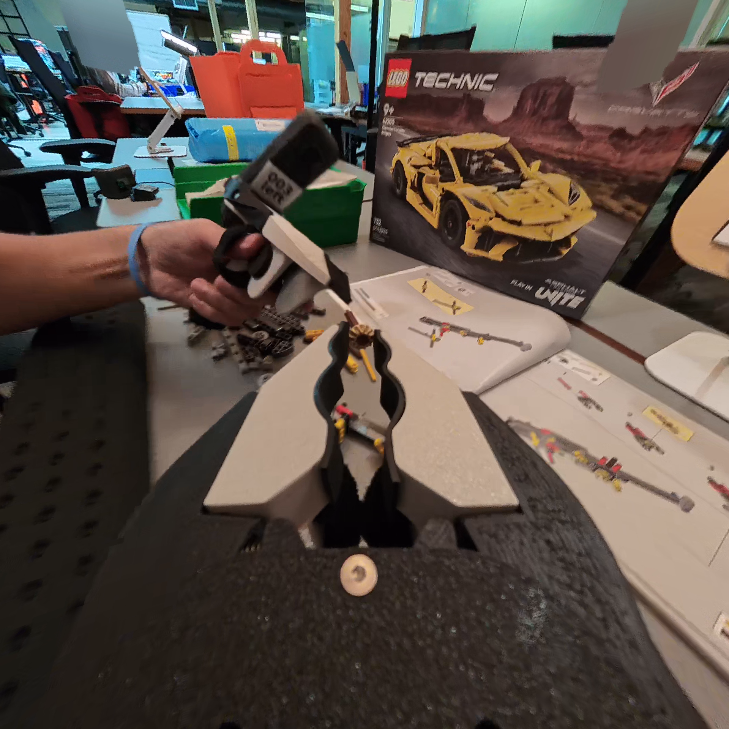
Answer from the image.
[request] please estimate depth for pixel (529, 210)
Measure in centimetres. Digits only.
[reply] 39.4
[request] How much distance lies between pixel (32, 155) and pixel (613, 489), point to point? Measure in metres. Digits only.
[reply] 5.104
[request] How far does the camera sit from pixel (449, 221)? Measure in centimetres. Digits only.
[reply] 47.1
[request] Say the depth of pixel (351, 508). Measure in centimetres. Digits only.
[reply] 22.1
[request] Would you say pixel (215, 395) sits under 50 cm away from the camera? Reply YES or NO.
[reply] YES
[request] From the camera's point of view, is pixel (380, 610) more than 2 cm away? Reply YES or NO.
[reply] YES
